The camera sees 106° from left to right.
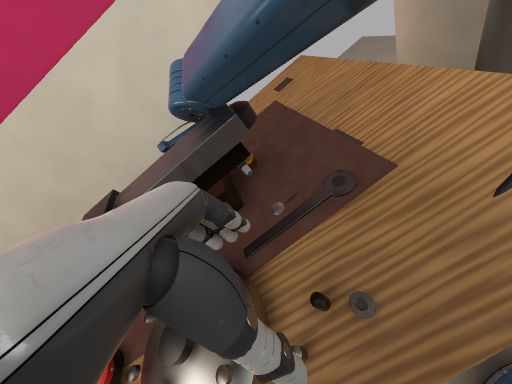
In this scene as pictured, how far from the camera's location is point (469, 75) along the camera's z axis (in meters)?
0.406

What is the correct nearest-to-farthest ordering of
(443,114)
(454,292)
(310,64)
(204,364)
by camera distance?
1. (454,292)
2. (204,364)
3. (443,114)
4. (310,64)

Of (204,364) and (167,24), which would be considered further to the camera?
(167,24)

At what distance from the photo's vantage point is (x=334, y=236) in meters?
0.375

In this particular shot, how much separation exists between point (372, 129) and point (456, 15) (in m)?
1.197

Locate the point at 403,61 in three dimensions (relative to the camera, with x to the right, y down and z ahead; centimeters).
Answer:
(106.6, -94.3, 140.8)

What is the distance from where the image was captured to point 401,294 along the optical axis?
279 mm

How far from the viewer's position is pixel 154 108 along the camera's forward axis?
3.362ft

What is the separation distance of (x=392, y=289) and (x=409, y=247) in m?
0.071

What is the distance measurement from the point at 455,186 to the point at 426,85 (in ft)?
0.928

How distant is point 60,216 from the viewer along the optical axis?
117.7cm

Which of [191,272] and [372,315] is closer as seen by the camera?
[191,272]

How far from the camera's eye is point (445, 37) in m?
1.103

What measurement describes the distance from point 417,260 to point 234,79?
367 mm

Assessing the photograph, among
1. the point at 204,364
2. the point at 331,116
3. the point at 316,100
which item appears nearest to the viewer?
the point at 204,364

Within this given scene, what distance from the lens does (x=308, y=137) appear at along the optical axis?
1.864 ft

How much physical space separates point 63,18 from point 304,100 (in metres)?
1.072

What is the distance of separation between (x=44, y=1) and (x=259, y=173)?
1.126 metres

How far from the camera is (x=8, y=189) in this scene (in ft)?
3.308

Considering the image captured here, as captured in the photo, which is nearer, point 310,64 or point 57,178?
point 310,64

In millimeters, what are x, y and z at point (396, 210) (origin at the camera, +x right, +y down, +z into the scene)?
(246, 32, 341)

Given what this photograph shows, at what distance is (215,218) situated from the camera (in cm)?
20.2

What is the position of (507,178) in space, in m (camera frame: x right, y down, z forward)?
(0.366, -0.020, 0.284)
